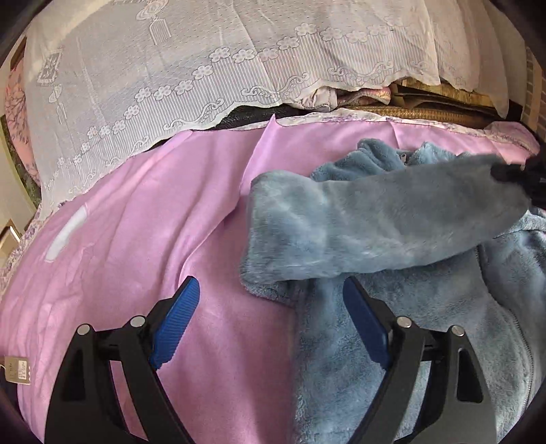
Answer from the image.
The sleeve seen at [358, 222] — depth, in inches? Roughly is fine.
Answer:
I'd say 5in.
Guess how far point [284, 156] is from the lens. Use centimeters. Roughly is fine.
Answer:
About 31cm.
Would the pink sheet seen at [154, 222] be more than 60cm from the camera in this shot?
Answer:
No.
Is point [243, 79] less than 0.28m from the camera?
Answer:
No.
